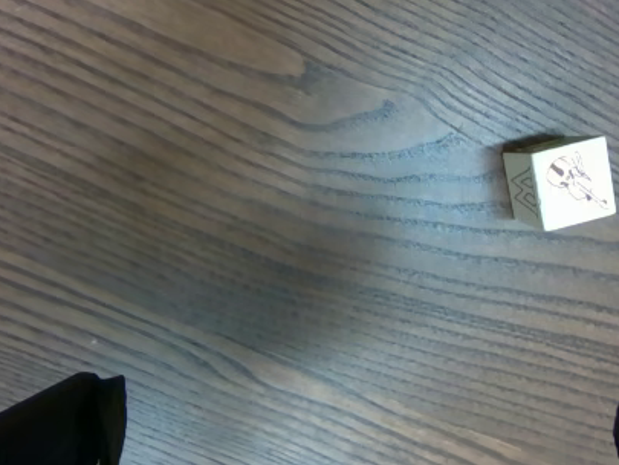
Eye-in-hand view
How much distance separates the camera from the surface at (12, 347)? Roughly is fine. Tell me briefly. Roughly 22 centimetres from the viewpoint.
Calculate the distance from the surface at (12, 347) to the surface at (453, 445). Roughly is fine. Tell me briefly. Roughly 20 centimetres in a straight line.
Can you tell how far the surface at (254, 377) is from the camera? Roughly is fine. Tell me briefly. 22 centimetres or so.
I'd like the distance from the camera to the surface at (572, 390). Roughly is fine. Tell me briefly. Depth: 23 centimetres.
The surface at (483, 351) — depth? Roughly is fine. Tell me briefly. 22 centimetres or so.
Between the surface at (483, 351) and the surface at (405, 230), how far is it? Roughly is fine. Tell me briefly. 7 centimetres or so.
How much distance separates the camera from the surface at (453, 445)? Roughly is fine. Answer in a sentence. That's 23 centimetres.
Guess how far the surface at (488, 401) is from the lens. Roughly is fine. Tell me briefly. Close to 23 centimetres.
